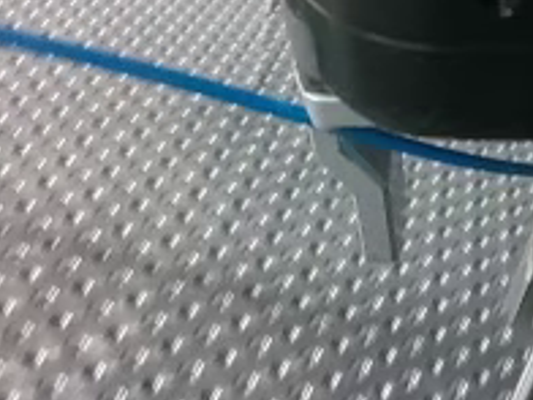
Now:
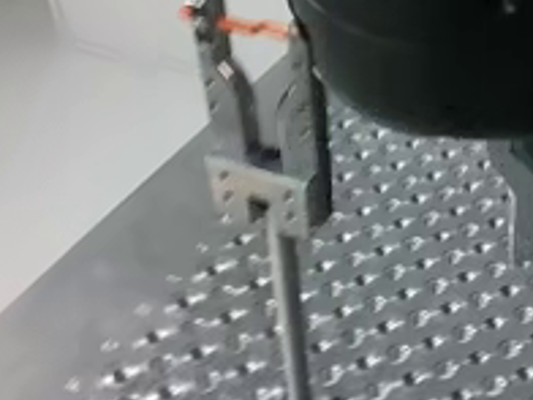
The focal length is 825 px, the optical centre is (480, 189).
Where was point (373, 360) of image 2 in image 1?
out of view
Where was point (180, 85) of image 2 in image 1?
out of view
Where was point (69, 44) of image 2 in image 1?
out of view
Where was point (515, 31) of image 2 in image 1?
on the gripper
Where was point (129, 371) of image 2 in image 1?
out of view
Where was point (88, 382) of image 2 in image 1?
out of view
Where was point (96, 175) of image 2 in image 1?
out of view
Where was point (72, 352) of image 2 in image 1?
out of view
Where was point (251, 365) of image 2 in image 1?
out of view
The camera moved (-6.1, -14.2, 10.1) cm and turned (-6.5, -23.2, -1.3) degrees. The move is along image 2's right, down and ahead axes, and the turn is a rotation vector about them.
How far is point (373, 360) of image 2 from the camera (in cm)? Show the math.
In image 1: out of view, so can't triangulate
Depth by eye ≈ 32.8 cm
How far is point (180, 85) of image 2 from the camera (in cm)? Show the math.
In image 1: out of view, so can't triangulate
Depth by eye ≈ 166.7 cm
